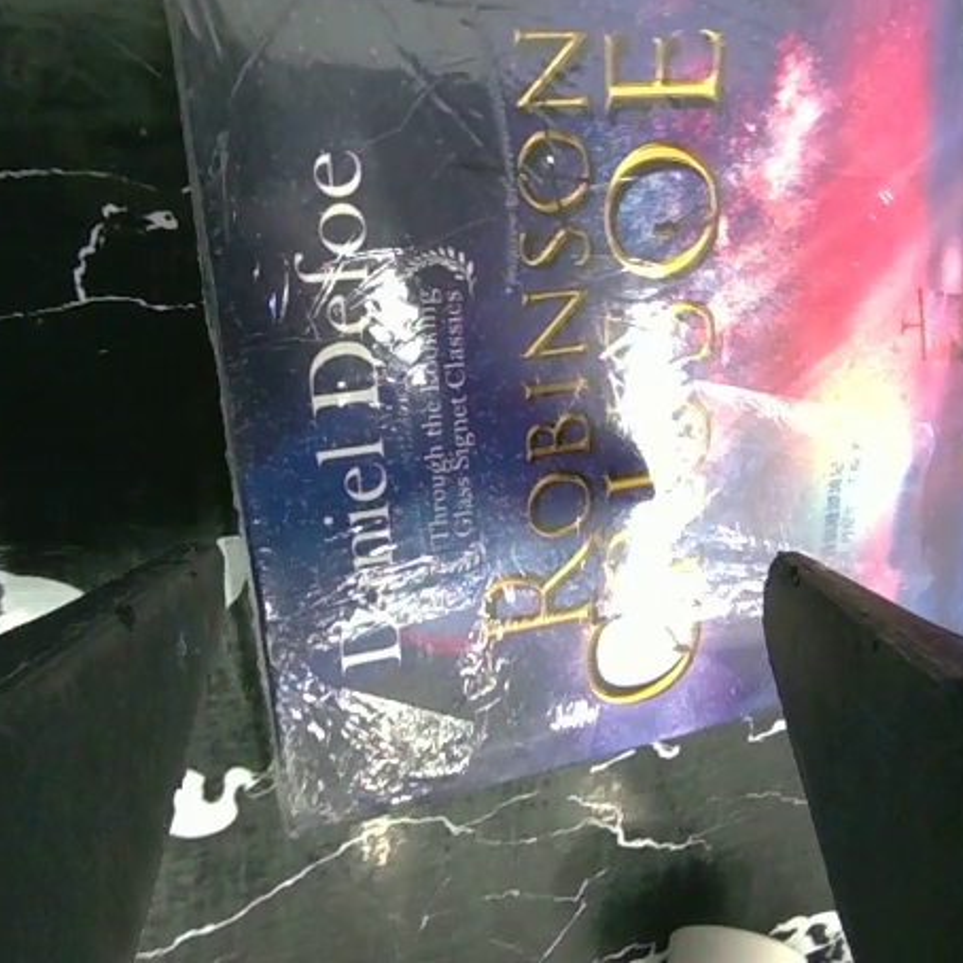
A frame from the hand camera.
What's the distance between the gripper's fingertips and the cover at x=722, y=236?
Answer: ~2.7 inches.
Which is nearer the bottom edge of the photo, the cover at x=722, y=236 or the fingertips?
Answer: The fingertips.
